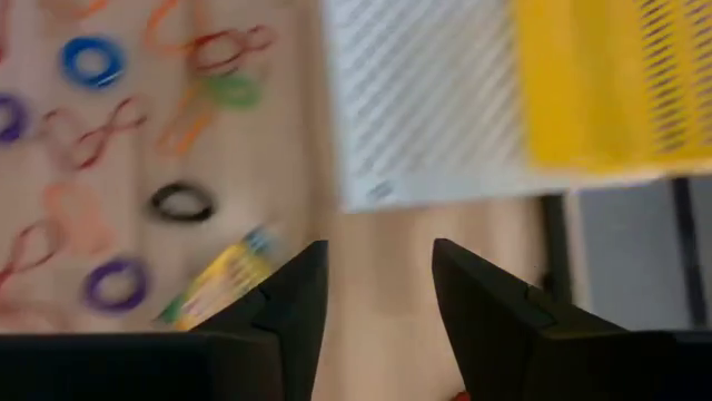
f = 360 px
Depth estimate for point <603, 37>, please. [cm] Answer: ~24.6 centimetres.
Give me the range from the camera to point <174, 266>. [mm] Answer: ~338 millimetres.
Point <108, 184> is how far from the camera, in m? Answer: ~0.337 metres.
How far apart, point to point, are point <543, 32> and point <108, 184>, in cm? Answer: ~38.2 centimetres.
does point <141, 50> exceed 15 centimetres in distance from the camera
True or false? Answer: True.
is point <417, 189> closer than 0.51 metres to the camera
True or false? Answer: True.
